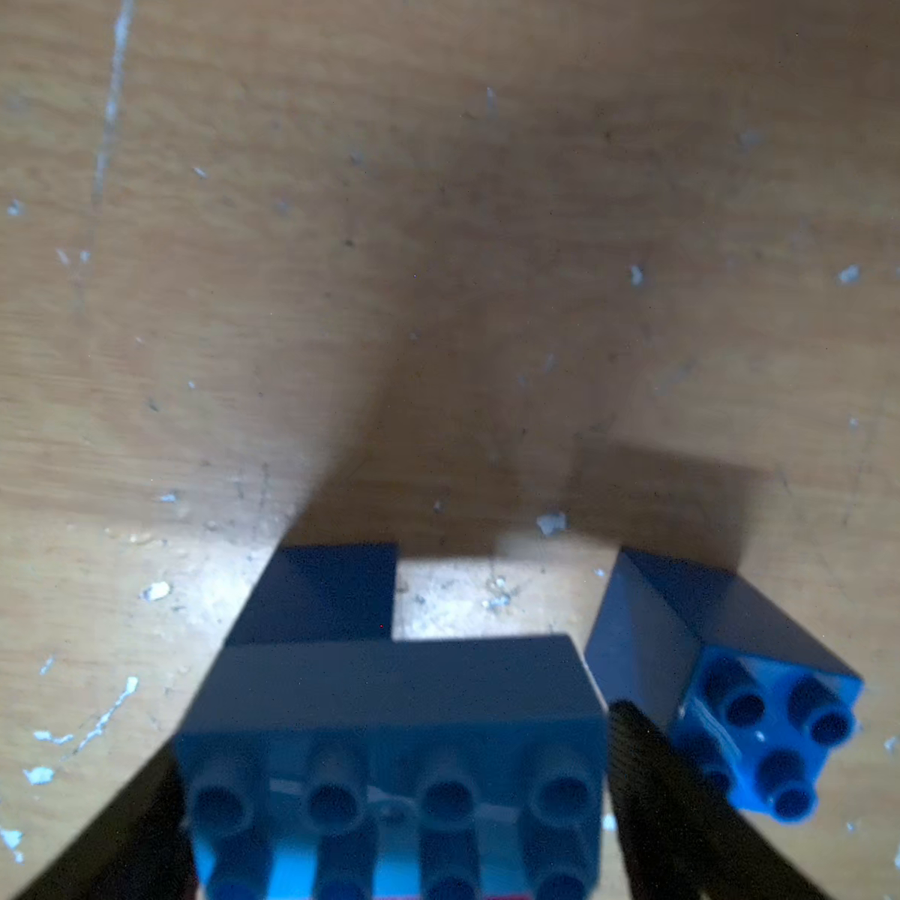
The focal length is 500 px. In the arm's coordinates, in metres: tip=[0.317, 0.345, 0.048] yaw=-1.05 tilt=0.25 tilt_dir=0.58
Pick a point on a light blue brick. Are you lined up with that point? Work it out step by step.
Light blue brick: at (388, 703)
Where the gripper would land: (404, 621)
Gap right in the image ≈ -0.002 m
Gap up in the image ≈ 0.025 m, ignoring height (the point only appears below the landing spot because of the viewpoint)
Image right, in the arm's axes = (cos(yaw), sin(yaw)) = (cos(-1.05), sin(-1.05)) = (0.498, -0.867)
Image up, in the arm's axes = (-sin(yaw), cos(yaw)) = (0.867, 0.498)
Move = gap right × image right + gap up × image up = -0.002 × (0.498, -0.867) + 0.025 × (0.867, 0.498) = (0.021, 0.014) m
New position = tip + move = (0.317, 0.345) + (0.021, 0.014) = (0.338, 0.359) m
Distance to move = √(0.021² + 0.014²) = 0.025 m
Lined up (within 0.02 m)? 0.025 ≥ 0.02, so no
